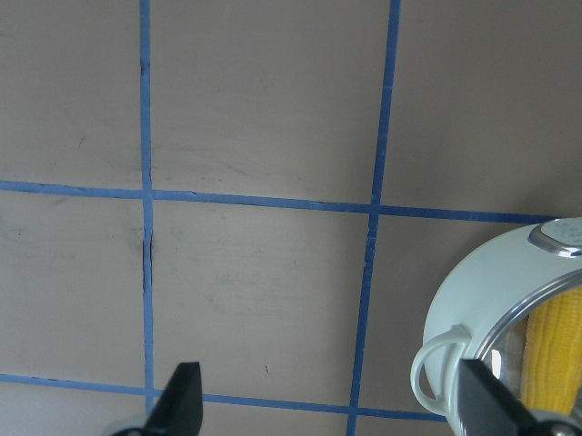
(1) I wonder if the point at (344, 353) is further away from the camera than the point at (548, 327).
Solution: yes
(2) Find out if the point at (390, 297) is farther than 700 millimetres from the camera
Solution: no
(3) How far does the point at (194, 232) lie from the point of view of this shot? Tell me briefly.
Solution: I'd say 450 millimetres.
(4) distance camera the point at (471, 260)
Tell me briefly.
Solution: 396 millimetres from the camera.
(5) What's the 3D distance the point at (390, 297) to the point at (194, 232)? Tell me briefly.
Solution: Somewhere around 222 millimetres.
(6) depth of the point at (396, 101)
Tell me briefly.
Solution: Looks like 410 millimetres.
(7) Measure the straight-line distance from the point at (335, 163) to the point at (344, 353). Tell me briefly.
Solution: Roughly 213 millimetres in a straight line.
